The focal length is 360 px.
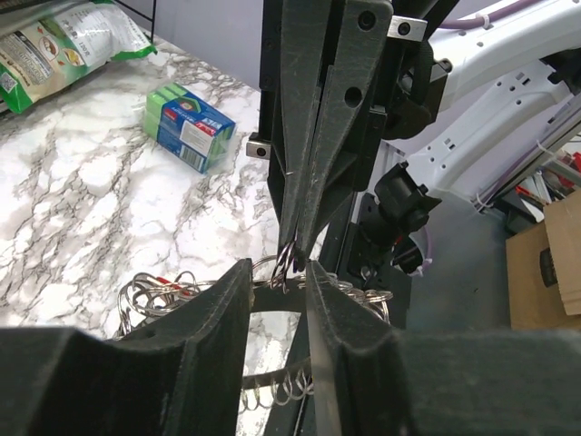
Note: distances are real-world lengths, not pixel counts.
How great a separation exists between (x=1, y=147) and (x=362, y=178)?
1.584ft

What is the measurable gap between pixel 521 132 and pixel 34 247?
2.777ft

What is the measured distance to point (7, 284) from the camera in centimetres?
36.0

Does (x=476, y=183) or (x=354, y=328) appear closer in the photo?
(x=354, y=328)

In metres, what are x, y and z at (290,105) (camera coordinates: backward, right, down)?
(-0.165, -0.001, -0.054)

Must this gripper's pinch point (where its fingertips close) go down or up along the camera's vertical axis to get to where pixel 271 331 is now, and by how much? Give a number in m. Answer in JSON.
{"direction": "down", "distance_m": 0.117}

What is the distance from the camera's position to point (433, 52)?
300 mm

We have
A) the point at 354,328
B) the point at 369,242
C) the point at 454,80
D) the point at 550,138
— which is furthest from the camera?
the point at 550,138

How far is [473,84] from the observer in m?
0.320

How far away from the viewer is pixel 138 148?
0.539 metres

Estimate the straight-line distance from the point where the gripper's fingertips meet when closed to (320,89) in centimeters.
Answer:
8.4

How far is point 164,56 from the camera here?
70.8 cm

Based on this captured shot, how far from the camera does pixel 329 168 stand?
6.28 inches

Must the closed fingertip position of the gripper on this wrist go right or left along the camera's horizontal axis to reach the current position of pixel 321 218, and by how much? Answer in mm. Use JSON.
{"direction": "right", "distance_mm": 21}

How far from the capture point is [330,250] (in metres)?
0.569

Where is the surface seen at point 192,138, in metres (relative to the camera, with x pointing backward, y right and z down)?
(-0.522, -0.149, -0.123)

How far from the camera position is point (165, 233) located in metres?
0.469

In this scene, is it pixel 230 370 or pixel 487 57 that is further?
pixel 487 57

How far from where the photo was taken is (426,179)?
486 millimetres

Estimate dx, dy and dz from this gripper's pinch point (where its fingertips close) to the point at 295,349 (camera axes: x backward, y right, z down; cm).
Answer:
(-29.4, 0.9, 14.0)

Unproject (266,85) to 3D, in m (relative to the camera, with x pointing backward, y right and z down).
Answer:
(-0.189, -0.014, -0.073)

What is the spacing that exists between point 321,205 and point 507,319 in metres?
0.603

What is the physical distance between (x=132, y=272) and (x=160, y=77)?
0.414 metres

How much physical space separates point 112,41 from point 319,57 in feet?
1.701

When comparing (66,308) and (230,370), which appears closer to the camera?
(230,370)

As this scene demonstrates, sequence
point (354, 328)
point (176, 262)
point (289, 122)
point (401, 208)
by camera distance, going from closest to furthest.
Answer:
point (354, 328), point (289, 122), point (176, 262), point (401, 208)

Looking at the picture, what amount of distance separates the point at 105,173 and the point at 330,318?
49.2 cm
